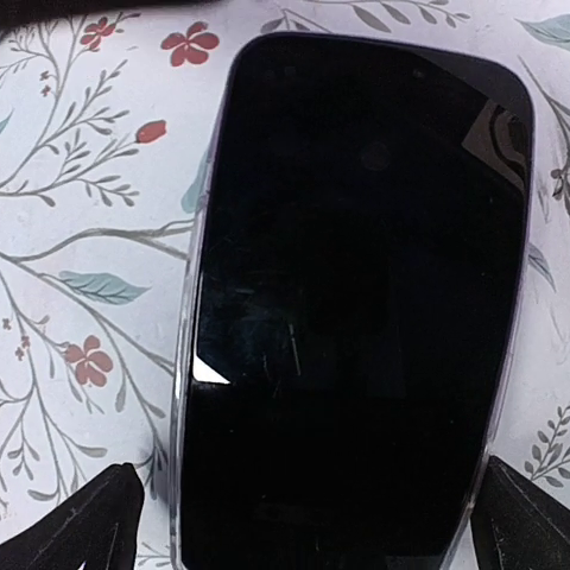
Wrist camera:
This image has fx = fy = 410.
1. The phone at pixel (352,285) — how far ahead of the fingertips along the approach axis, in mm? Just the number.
12
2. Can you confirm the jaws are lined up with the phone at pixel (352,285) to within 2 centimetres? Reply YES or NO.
NO
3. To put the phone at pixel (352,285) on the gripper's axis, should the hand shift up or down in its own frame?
up
